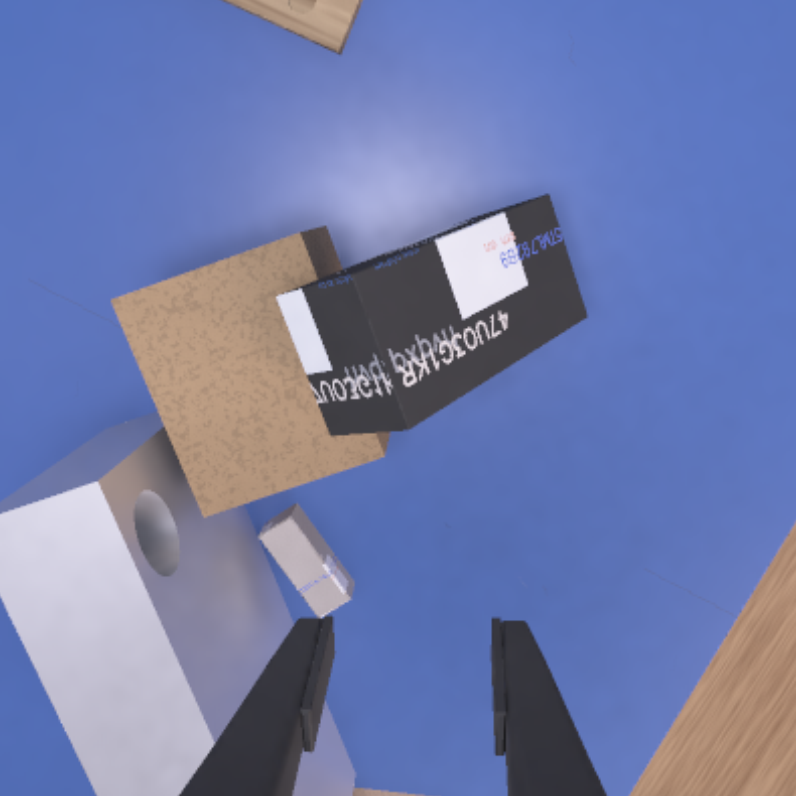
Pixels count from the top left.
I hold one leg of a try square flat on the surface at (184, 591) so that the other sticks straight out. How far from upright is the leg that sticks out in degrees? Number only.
90
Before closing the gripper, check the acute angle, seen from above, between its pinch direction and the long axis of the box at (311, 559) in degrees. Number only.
57
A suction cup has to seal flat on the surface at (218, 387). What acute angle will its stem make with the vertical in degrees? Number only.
0
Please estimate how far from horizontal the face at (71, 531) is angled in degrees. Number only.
0
